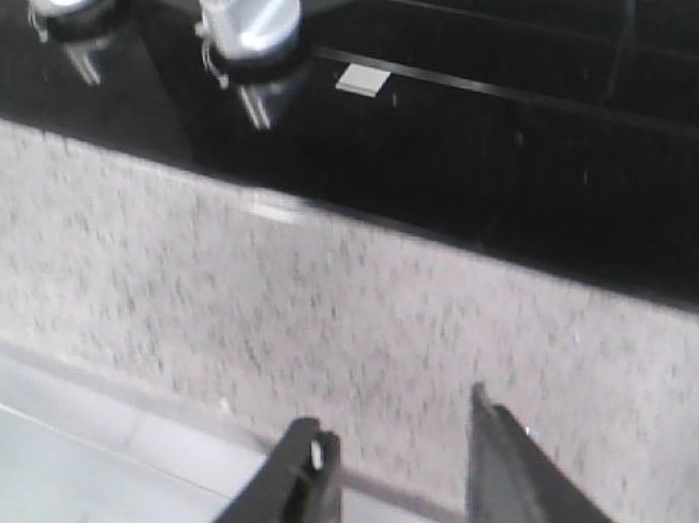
The point at (14, 6) is more remote from the camera than the point at (608, 479) by 6 inches.
The point at (212, 319) sits 11 inches from the camera.
The point at (14, 6) and the point at (608, 479) sit about 13 inches from each other.
In camera coordinates, the point at (177, 16) has a depth of 14 inches.
From the lens, the point at (641, 156) is about 11 inches away.
In this photo, of the point at (327, 44) and the point at (640, 484), the more distant one is the point at (327, 44).
